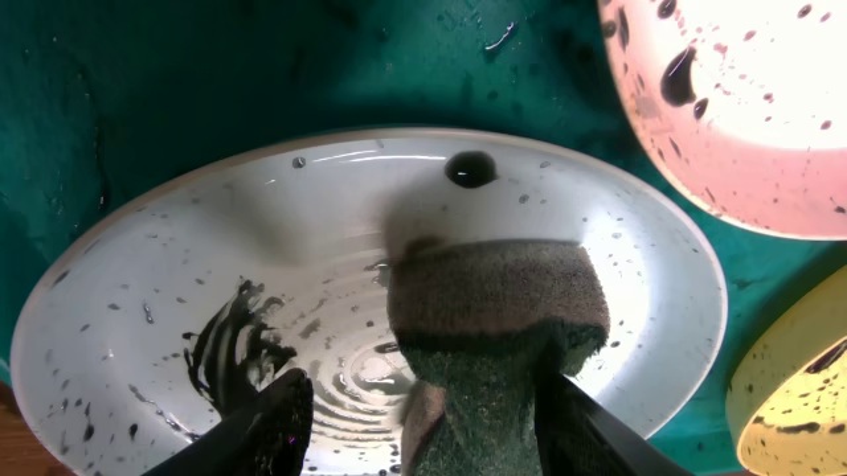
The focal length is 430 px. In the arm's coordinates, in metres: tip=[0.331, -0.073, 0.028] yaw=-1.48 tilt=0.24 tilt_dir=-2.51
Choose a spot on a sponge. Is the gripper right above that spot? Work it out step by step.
Sponge: pixel (496, 311)
Spot straight below the gripper: (409, 296)
Offset right in the picture ≈ 0.016 m
Offset up in the picture ≈ 0.019 m, ignoring height (the point only appears below the landing spot because of the viewpoint)
Picture right, in the arm's axes = (cos(yaw), sin(yaw)) = (cos(-1.48), sin(-1.48)) = (0.091, -0.996)
Picture up, in the arm's axes = (-sin(yaw), cos(yaw)) = (0.996, 0.091)
Move = offset right · picture right + offset up · picture up = 0.016 · (0.091, -0.996) + 0.019 · (0.996, 0.091) = (0.020, -0.014) m
New position = tip + move = (0.331, -0.073) + (0.020, -0.014) = (0.351, -0.087) m
Length of the move = √(0.020² + (-0.014)²) = 0.024 m
Lined up (within 0.02 m)? 0.024 ≥ 0.02, so no
